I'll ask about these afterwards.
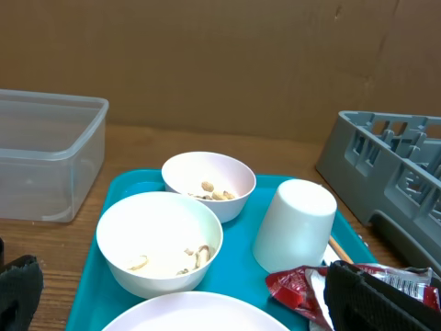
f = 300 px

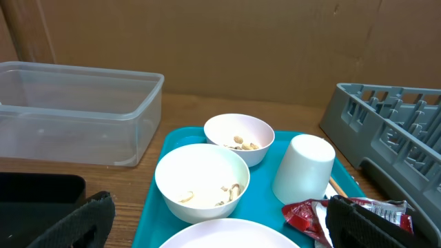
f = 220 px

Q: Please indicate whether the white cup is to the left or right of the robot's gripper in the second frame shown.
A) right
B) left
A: A)
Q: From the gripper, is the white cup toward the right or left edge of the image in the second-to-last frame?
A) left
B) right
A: B)
